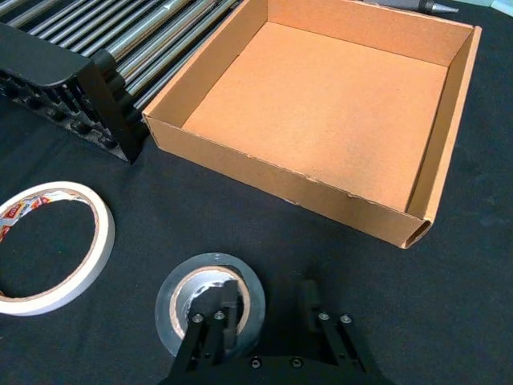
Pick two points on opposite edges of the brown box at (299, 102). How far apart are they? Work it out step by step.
Actual size ≈ 19.9 cm
Opposite edges: (179, 72), (455, 141)
Apparent size = √((455 - 179)² + (141 - 72)²) = 284 px
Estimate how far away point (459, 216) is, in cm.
21.3
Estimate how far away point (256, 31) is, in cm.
32.8
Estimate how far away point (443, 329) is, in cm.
17.8
